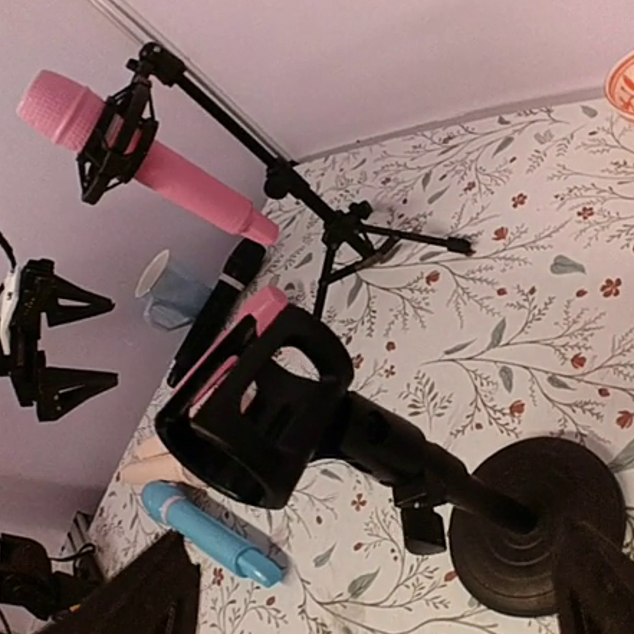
Nudging the pink microphone at pixel [59, 108] sideways with fingers on its right side in the camera's view: away from the gripper or toward the gripper? away from the gripper
If the image is split into two equal columns numbered 0 and 1 from the right, which holds the pink microphone at pixel [59, 108], column 1 or column 0? column 1
